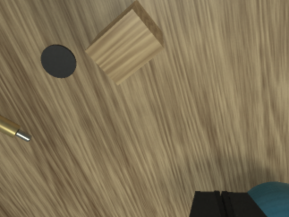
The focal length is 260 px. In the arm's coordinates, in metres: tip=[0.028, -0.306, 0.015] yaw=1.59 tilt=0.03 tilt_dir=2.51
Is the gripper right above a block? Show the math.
Block: pixel (126, 43)
Where the gripper would land: (187, 88)
Gap right in the image: about -0.038 m
Gap up in the image: about 0.042 m
Image right, in the arm's axes = (cos(yaw), sin(yaw)) = (cos(1.59), sin(1.59)) = (-0.019, 1.000)
Image up, in the arm's axes = (-sin(yaw), cos(yaw)) = (-1.000, -0.019)
Move = gap right * image right + gap up * image up = -0.038 * (-0.019, 1.000) + 0.042 * (-1.000, -0.019) = (-0.041, -0.039) m
Target = tip + move = (0.028, -0.306) + (-0.041, -0.039) = (-0.013, -0.345) m
Distance to move = sqrt((-0.041)^2 + (-0.039)^2) = 0.057 m
Lined up (within 0.02 m)? 0.057 >= 0.02, so no
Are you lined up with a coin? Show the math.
Coin: pixel (58, 61)
Where the gripper would land: (187, 88)
Gap right in the image: about -0.087 m
Gap up in the image: about 0.019 m
Image right, in the arm's axes = (cos(yaw), sin(yaw)) = (cos(1.59), sin(1.59)) = (-0.019, 1.000)
Image up, in the arm's axes = (-sin(yaw), cos(yaw)) = (-1.000, -0.019)
Move = gap right * image right + gap up * image up = -0.087 * (-0.019, 1.000) + 0.019 * (-1.000, -0.019) = (-0.017, -0.087) m
Target = tip + move = (0.028, -0.306) + (-0.017, -0.087) = (0.011, -0.393) m
Distance to move = sqrt((-0.017)^2 + (-0.087)^2) = 0.089 m
Lined up (within 0.02 m)? 0.089 >= 0.02, so no
